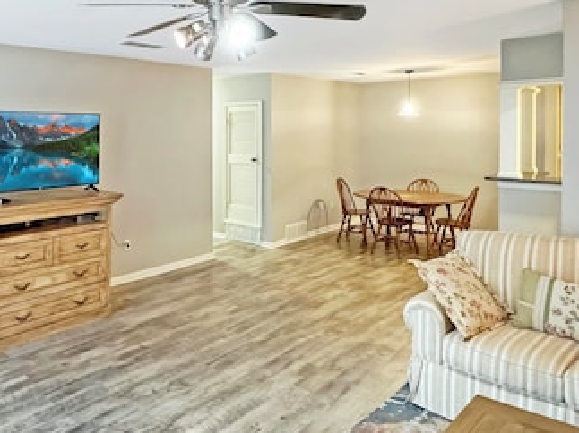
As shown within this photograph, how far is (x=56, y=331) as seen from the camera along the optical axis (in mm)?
3622

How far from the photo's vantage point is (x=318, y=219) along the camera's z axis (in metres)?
7.70

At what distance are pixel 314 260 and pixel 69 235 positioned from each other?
10.5 ft

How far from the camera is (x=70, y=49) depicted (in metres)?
4.09

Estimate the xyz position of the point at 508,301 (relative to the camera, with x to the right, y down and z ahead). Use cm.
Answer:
(123, 48, 312)

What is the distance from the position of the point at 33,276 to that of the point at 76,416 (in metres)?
1.30

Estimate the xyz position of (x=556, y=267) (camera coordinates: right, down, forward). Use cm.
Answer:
(145, 28, 305)

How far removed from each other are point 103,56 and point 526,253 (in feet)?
12.6

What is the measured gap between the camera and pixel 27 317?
11.3 feet

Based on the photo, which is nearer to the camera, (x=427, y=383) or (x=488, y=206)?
(x=427, y=383)

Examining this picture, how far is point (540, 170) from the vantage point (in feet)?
17.4

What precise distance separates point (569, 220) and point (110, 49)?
3.75 meters

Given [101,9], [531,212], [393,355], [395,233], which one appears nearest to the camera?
[101,9]

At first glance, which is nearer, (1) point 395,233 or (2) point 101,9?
(2) point 101,9

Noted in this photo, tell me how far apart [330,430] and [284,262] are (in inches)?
134

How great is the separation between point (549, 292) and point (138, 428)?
230 centimetres

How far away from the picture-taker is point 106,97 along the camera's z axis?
15.0 ft

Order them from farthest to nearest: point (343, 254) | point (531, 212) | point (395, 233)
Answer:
point (395, 233), point (343, 254), point (531, 212)

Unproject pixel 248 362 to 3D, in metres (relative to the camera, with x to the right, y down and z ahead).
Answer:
(-0.31, 0.98, 3.37)

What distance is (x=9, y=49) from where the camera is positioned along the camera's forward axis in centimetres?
376

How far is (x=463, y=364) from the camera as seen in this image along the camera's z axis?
108 inches

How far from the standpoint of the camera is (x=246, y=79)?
6.65m

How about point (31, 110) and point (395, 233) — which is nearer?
point (31, 110)
